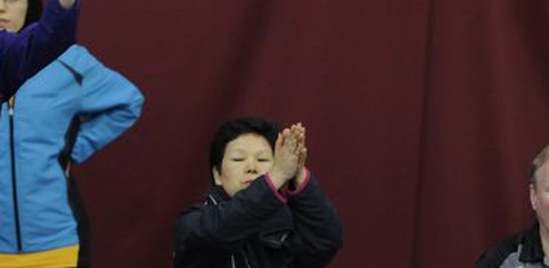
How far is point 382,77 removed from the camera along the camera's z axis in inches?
493

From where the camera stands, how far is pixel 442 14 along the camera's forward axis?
12423mm

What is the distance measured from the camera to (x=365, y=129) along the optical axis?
1255cm

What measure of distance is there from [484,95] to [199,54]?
45.5 inches

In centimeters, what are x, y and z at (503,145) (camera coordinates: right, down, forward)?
(92, 5, 1248)

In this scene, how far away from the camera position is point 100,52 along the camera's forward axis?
40.7 feet

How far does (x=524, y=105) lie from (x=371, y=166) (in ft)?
2.18

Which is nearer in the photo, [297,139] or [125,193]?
[297,139]

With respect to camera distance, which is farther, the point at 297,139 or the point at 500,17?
the point at 500,17

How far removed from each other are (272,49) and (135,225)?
90 cm

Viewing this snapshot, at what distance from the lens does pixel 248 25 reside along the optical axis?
12513 mm

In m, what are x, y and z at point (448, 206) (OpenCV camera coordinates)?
(0.69, 0.29, 12.41)

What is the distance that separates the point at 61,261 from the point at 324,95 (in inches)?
86.3

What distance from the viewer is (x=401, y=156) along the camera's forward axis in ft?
41.2

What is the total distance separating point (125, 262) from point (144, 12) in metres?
1.02

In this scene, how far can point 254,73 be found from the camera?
1252 cm

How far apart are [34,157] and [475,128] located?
2438 millimetres

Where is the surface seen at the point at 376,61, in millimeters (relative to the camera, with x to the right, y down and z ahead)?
(409, -292, 12523)

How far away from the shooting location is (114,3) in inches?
489

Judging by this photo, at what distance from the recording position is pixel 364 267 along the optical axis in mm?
12573

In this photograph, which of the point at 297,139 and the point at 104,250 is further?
the point at 104,250
